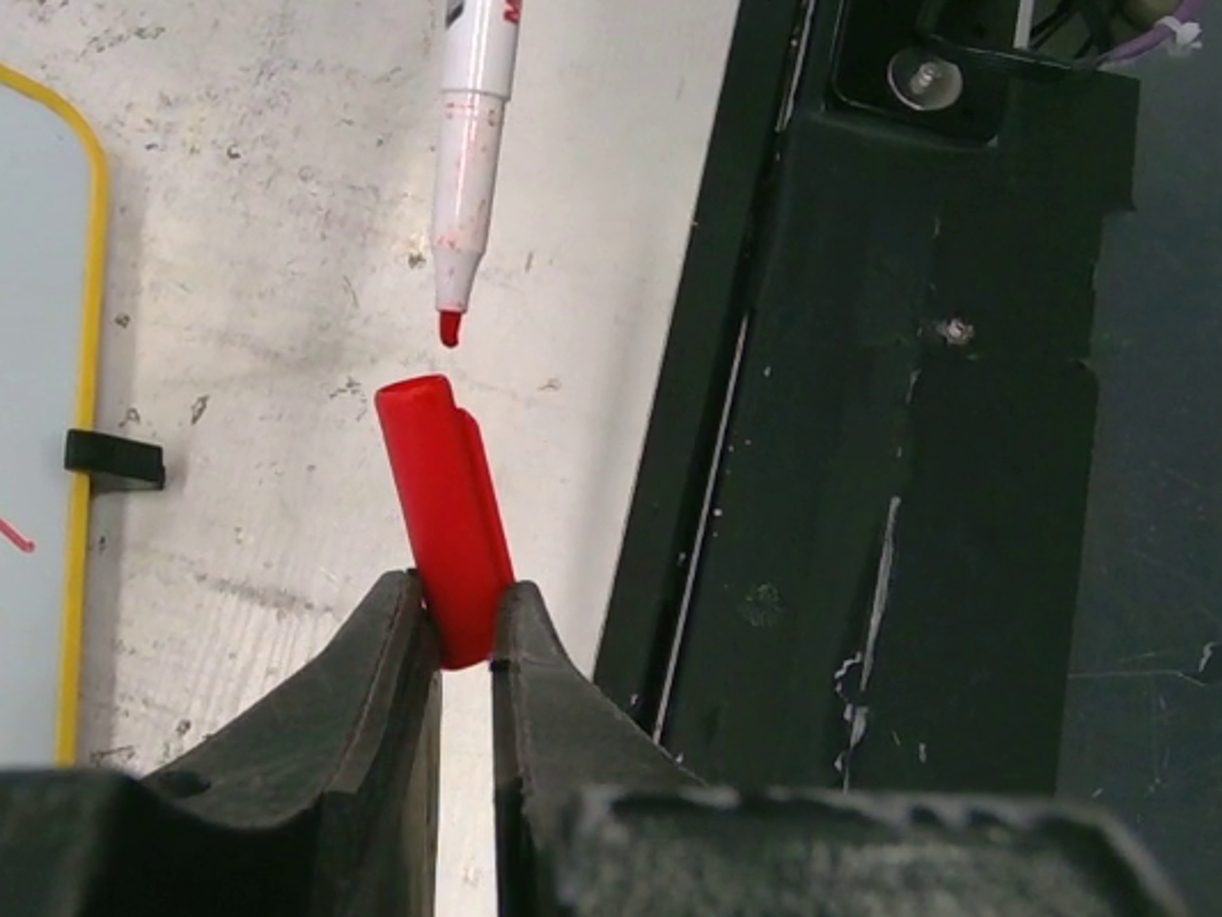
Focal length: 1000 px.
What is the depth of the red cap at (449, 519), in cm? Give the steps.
Actual span ≈ 1.3 cm
Opposite edges: (409, 530), (496, 508)
Span in pixels = sqrt((496 - 409)^2 + (530 - 508)^2) = 90 px
Depth = focal length * actual span / span in pixels = 1000 * 1.3 / 90 = 14.4 cm
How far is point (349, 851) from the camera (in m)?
0.061
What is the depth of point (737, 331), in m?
0.374
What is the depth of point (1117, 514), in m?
0.359
